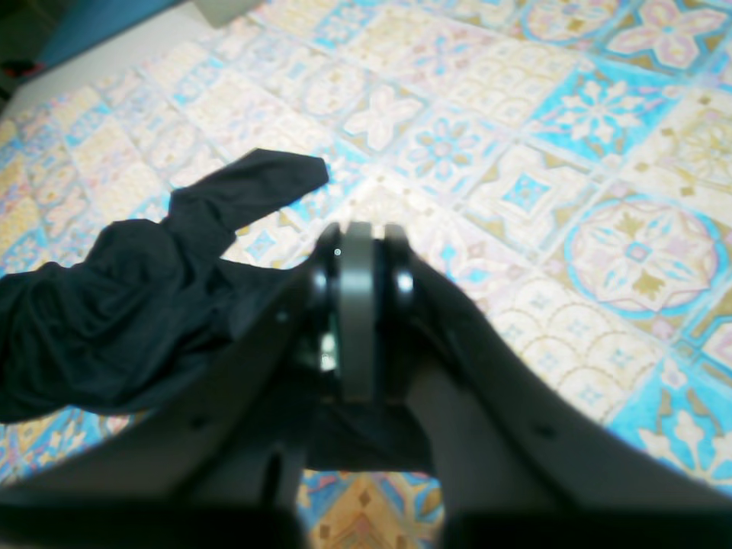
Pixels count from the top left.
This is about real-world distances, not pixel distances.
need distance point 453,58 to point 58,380 Looks like 49.7 cm.
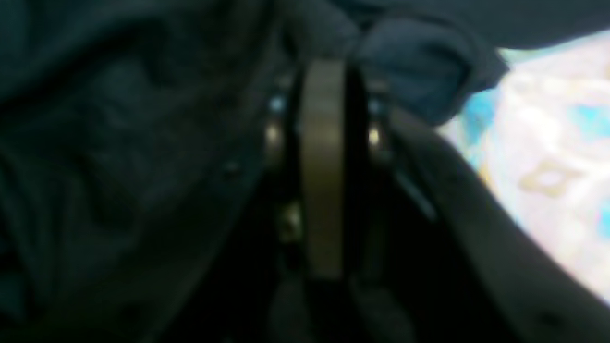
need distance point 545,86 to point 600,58 Looks like 1.9 cm.
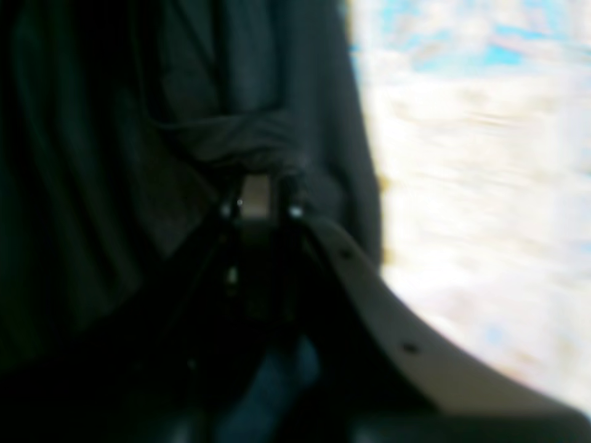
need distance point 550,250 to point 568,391 Looks like 7.4 cm.
